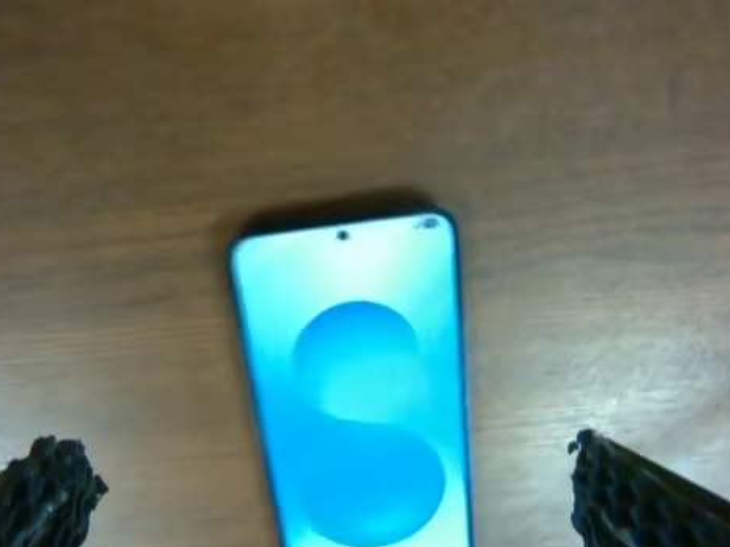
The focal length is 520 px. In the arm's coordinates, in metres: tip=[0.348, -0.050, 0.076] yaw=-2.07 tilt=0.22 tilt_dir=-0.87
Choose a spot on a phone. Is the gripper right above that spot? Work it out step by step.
Phone: pixel (348, 283)
Spot straight below the gripper: (315, 324)
Offset right in the image ≈ 0.012 m
Offset up in the image ≈ 0.014 m
Image right, in the arm's axes = (cos(yaw), sin(yaw)) = (cos(-2.07), sin(-2.07)) = (-0.479, -0.878)
Image up, in the arm's axes = (-sin(yaw), cos(yaw)) = (0.878, -0.479)
Move = offset right × image right + offset up × image up = 0.012 × (-0.479, -0.878) + 0.014 × (0.878, -0.479) = (0.007, -0.017) m
Target = tip + move = (0.348, -0.050) + (0.007, -0.017) = (0.355, -0.067) m
Distance to move = √(0.007² + (-0.017)²) = 0.018 m
Lined up (within 0.02 m)? 0.018 < 0.02, so yes
